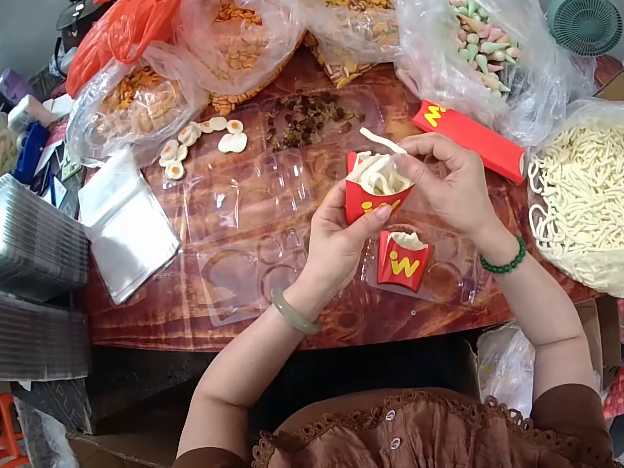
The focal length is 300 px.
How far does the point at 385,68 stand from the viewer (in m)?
0.518

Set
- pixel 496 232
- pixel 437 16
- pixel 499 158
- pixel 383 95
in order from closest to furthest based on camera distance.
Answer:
pixel 496 232, pixel 437 16, pixel 499 158, pixel 383 95

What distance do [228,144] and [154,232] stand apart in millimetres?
194

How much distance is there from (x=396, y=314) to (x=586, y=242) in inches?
15.64

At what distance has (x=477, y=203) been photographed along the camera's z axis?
253mm

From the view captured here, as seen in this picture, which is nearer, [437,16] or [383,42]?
[437,16]

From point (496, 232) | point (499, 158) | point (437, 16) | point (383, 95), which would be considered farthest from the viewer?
point (383, 95)

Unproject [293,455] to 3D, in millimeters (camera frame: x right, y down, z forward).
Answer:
(-24, 190, 206)

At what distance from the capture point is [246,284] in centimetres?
43.0

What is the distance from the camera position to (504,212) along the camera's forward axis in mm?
443

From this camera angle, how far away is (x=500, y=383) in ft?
1.880

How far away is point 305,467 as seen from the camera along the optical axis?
194mm

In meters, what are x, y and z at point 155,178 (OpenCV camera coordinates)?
(-0.290, -0.101, 0.488)

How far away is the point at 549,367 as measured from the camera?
0.233 m

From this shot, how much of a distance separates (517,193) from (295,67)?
49.4cm

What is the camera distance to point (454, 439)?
0.626 ft

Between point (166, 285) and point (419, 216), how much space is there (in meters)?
0.421

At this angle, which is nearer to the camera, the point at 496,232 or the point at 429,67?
the point at 496,232

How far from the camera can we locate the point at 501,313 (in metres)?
0.405

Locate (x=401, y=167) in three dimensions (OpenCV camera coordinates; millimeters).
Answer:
(87, -66, 278)

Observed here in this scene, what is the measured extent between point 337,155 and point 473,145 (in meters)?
0.238

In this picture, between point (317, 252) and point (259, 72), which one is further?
point (259, 72)

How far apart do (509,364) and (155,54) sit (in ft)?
3.390
